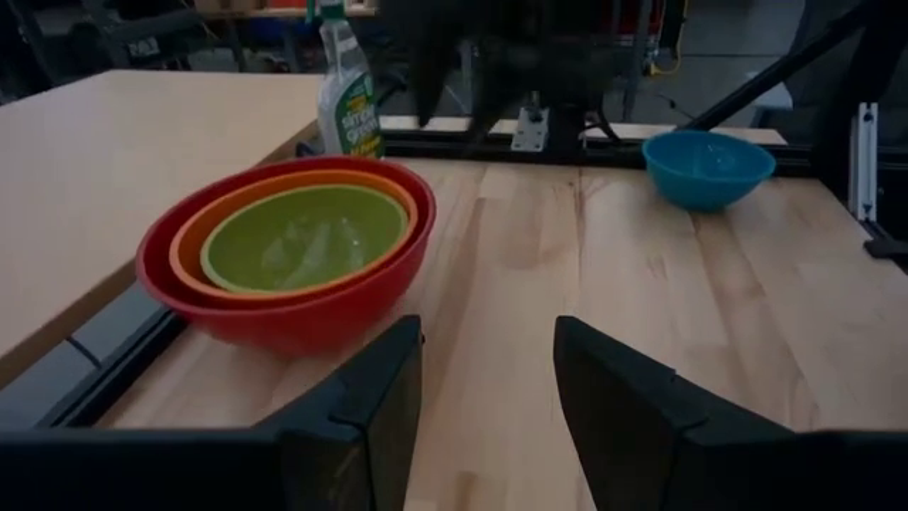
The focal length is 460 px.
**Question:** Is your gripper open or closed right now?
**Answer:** It is open.

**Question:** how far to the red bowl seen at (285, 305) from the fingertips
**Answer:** 0.268 metres

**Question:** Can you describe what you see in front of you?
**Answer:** A light wooden work surface holds a stack of nested colourful bowls on the left and a single blue bowl at the far right. A spray bottle stands behind the stack, and black gripper fingers reach in from the bottom of the view. The background is a dim workshop-like space with metal framing and cables.

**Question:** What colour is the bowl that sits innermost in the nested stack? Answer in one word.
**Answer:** Green

